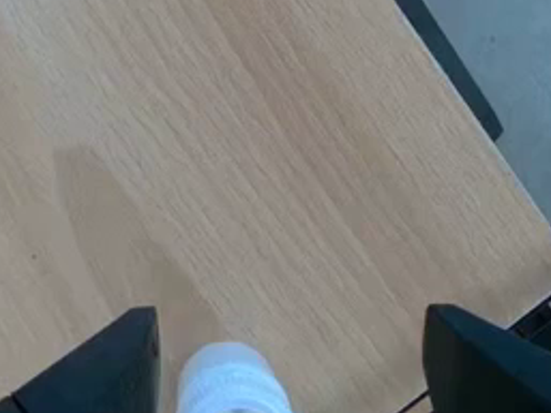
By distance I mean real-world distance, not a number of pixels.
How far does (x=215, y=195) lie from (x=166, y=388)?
68 millimetres

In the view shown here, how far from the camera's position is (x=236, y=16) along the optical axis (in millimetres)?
243

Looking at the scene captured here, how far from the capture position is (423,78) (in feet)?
0.822

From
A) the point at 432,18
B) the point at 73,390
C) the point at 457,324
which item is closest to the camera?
the point at 73,390

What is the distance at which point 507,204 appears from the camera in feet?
0.828

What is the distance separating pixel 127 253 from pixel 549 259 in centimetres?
15.0

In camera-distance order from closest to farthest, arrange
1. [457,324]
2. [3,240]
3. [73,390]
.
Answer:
[73,390]
[457,324]
[3,240]

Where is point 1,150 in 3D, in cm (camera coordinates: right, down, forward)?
(-9.3, -1.9, 23.0)

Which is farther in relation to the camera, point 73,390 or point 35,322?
point 35,322

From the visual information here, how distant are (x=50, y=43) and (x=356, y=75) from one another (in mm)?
107

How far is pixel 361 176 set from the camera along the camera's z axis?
24.6 centimetres

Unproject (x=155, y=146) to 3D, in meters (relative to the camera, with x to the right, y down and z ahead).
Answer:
(-0.041, -0.021, 0.237)

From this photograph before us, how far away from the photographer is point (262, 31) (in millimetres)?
244

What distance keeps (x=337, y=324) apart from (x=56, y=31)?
0.459ft

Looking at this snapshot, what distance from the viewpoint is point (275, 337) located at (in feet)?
0.791

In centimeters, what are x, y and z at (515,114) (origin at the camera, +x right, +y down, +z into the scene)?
(42.6, -16.4, 126.6)

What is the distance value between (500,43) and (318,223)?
1.129 meters

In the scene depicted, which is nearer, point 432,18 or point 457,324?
point 457,324

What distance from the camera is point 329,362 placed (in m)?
0.243

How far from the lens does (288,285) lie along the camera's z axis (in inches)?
9.52

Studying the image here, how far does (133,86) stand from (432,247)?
4.65 inches

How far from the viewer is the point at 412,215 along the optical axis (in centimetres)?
24.8

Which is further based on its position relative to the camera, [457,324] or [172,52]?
[172,52]
